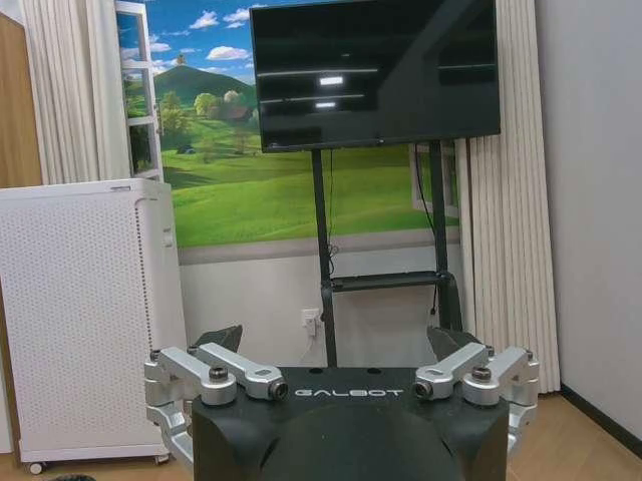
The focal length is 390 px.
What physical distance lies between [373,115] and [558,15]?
0.832 metres

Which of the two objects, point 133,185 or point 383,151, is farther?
point 383,151

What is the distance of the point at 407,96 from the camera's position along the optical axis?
5.140 ft

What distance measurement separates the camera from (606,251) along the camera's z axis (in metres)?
1.401

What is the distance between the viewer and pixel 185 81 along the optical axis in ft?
6.027

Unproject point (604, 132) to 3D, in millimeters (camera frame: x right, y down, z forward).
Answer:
(1011, -390, 1366)

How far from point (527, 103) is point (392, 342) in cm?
121.5

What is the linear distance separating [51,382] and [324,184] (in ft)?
4.401

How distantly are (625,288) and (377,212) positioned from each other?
97.2 centimetres

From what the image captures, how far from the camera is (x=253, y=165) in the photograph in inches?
73.03

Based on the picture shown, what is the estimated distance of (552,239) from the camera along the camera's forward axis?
170.4 cm

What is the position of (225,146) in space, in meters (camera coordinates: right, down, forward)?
(-0.429, -0.458, 1.854)

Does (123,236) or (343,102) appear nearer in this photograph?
(123,236)

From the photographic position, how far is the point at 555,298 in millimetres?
1721

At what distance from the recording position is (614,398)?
1.427 m

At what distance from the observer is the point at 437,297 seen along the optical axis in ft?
6.110

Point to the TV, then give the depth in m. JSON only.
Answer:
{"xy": [373, 73], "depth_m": 1.556}
